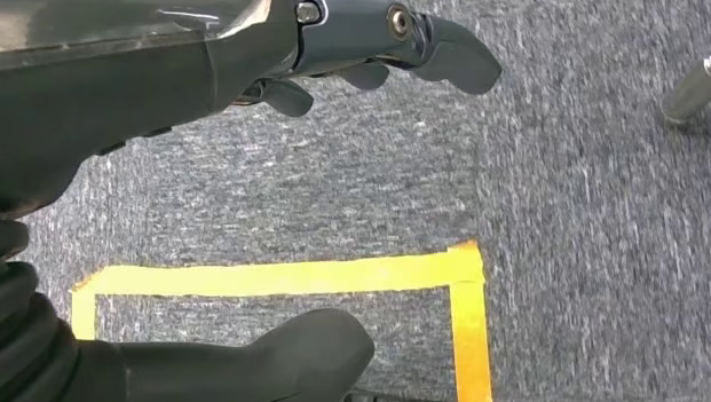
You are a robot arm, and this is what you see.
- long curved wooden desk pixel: No long curved wooden desk visible
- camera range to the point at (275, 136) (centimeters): 53.1
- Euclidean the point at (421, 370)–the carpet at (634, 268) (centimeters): 22.5
